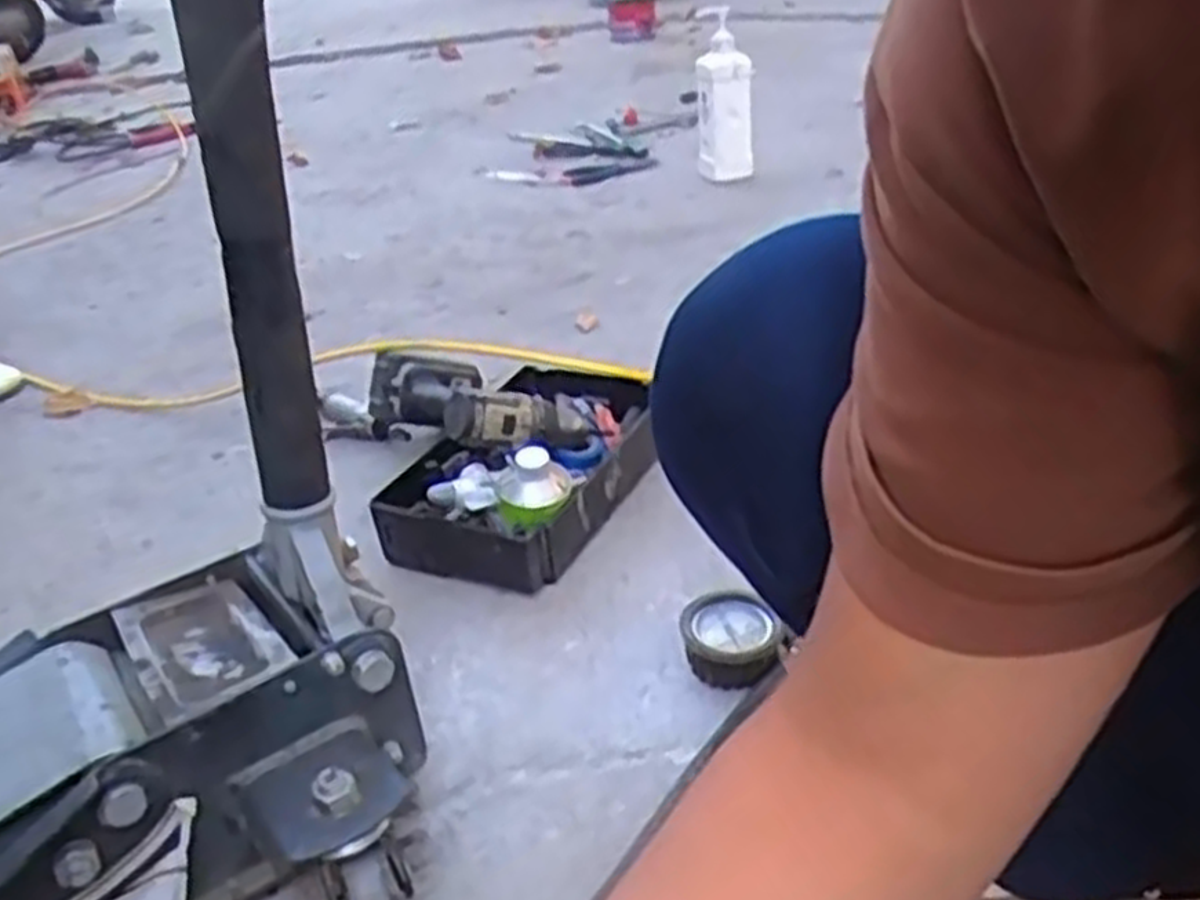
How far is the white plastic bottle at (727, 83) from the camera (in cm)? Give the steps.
Opposite edges: (724, 5), (724, 183)
Physical span ≈ 28.6 cm
Apparent span = 183 − 5 = 178 px
Focal length ≈ 1070 px
Distance from the camera = focal length × physical span ÷ apparent span = 1070 × 28.6 ÷ 178 = 171.9 cm
